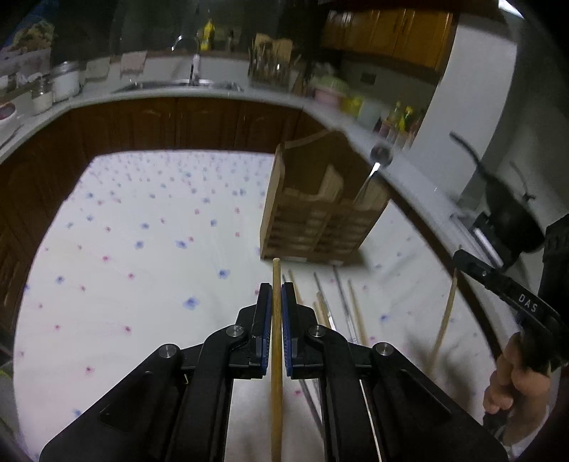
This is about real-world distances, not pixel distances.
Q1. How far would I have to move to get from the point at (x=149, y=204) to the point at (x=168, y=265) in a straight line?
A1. 140 millimetres.

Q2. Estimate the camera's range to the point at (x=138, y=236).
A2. 284 millimetres.

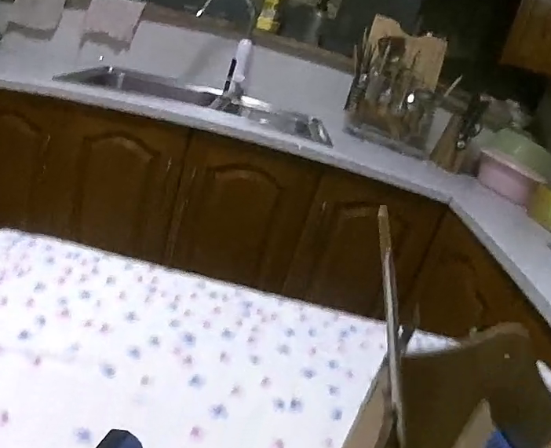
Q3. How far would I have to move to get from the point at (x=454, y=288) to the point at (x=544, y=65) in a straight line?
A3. 893 millimetres.

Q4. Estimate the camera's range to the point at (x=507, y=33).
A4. 1768 millimetres.

